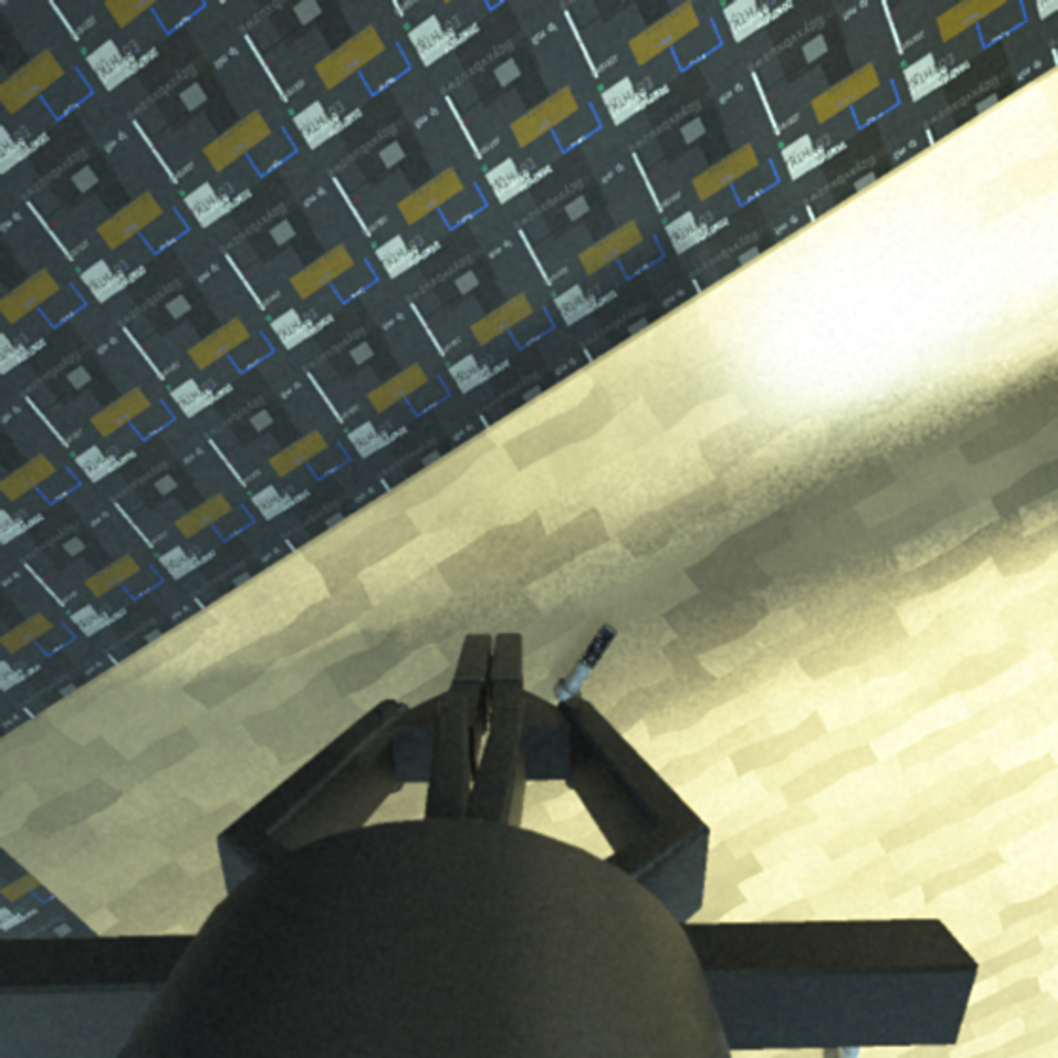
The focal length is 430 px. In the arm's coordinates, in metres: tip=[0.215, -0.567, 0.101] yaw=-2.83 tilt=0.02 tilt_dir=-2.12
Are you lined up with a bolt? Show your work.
Bolt: pixel (584, 664)
Spot straight below the gripper: (499, 596)
Gap right in the image: about 0.038 m
Gap up in the image: about -0.030 m
Image right, in the arm's axes = (cos(yaw), sin(yaw)) = (cos(-2.83), sin(-2.83)) = (-0.952, -0.307)
Image up, in the arm's axes = (-sin(yaw), cos(yaw)) = (0.307, -0.952)
Move = gap right * image right + gap up * image up = 0.038 * (-0.952, -0.307) + (-0.030) * (0.307, -0.952) = (-0.045, 0.017) m
Target = tip + move = (0.215, -0.567) + (-0.045, 0.017) = (0.170, -0.550) m
Distance to move = sqrt((-0.045)^2 + 0.017^2) = 0.048 m
Lined up (within 0.02 m)? 0.048 >= 0.02, so no
